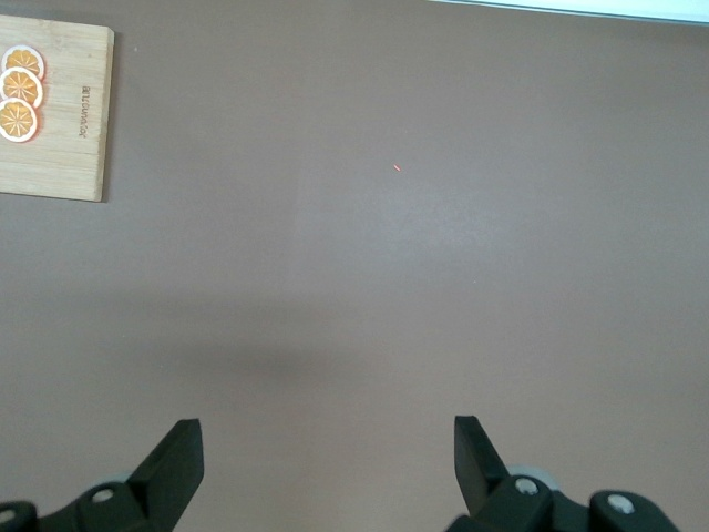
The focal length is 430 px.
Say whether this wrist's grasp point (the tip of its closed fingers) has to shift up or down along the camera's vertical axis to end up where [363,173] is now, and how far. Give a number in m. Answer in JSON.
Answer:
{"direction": "up", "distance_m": 0.192}

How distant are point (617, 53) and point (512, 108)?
0.546 feet

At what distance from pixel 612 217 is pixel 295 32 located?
518mm

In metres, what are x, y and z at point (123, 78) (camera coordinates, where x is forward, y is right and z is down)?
(0.598, -0.329, -0.267)

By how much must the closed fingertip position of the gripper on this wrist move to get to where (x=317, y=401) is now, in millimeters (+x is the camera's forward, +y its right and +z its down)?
(452, -46, 133)

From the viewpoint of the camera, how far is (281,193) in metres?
0.605

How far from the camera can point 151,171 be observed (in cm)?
60.3

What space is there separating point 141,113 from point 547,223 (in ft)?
1.953

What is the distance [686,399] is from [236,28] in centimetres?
83.4

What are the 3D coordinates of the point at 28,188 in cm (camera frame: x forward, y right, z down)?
(59.1, -45.8, -11.0)

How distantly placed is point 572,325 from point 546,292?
0.200 ft

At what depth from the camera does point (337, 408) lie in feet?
2.021

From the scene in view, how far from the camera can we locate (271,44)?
59.7 cm

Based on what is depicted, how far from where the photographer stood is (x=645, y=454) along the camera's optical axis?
2.027 feet

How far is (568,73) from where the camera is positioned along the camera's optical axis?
0.597 meters

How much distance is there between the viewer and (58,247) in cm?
60.7

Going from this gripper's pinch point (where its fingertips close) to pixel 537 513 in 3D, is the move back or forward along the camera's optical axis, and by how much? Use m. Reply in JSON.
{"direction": "back", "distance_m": 0.070}

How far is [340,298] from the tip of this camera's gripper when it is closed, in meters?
0.447

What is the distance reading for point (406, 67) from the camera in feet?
1.960

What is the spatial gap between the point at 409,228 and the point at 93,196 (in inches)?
17.44

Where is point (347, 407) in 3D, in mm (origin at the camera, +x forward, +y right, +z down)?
(616, -14, 201)

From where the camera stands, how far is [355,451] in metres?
0.618
